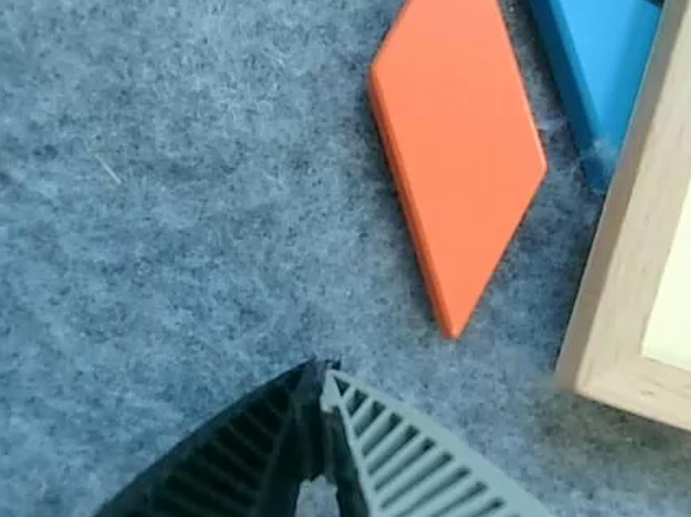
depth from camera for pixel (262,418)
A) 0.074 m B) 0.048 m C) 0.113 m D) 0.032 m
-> C) 0.113 m
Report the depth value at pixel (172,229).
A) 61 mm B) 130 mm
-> B) 130 mm
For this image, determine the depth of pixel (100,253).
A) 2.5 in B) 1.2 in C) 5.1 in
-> C) 5.1 in
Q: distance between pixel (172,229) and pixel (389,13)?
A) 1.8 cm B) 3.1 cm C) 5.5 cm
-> C) 5.5 cm
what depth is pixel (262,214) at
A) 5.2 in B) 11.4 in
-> A) 5.2 in
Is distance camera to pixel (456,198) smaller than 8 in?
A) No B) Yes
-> B) Yes
